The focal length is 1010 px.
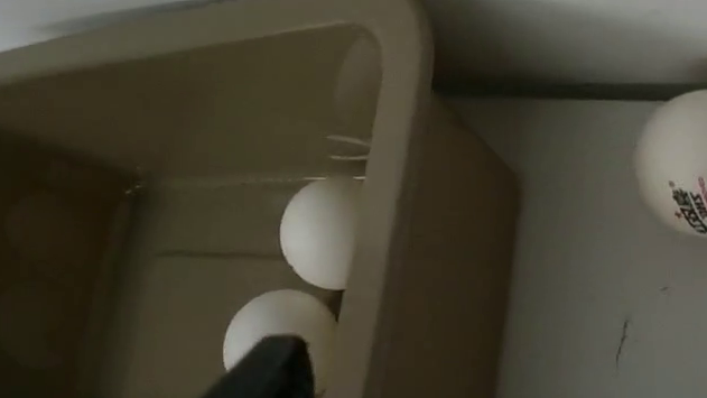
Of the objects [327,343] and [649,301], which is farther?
[327,343]

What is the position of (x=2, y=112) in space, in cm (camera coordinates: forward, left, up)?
(46.1, 14.8, 3.8)

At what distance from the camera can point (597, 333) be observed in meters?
0.30

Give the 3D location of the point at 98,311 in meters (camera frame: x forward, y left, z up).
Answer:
(0.492, 0.115, -0.051)

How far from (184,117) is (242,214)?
55 mm

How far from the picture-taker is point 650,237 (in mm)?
296

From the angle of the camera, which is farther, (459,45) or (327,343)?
(327,343)

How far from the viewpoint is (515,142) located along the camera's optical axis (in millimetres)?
345

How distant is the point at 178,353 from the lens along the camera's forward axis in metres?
0.45

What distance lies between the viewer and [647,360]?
286mm

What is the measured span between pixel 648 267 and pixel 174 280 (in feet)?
0.78

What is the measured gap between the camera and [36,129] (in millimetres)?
472

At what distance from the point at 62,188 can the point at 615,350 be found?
28.7 centimetres

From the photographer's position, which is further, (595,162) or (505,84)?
(505,84)

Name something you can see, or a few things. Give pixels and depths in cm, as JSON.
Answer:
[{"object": "taupe-brown bin", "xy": [399, 249], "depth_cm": 24.7}]

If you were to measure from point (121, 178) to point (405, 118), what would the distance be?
274 mm

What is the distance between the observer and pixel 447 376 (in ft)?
0.96

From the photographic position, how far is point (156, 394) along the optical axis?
448mm
